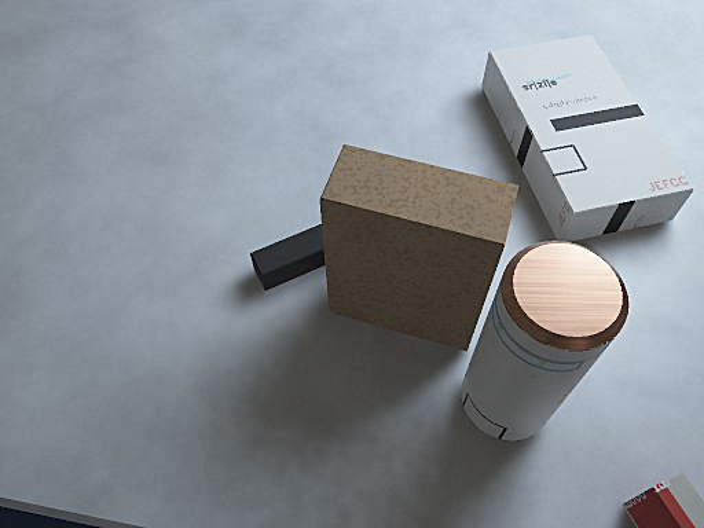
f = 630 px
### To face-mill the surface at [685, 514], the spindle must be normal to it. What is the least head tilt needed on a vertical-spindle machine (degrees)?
0

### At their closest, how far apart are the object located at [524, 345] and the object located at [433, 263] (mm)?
10

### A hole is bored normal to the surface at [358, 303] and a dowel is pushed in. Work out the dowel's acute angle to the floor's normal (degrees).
90

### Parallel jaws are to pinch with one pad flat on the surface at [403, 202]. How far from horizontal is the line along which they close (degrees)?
90

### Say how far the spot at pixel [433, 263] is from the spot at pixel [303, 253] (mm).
113

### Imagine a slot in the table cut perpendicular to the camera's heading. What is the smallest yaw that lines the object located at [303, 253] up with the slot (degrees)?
27

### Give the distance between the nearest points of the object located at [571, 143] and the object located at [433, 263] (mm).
74

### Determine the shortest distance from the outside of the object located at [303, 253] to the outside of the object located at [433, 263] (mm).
7

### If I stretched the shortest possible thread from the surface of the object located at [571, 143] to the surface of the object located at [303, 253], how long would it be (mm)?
139

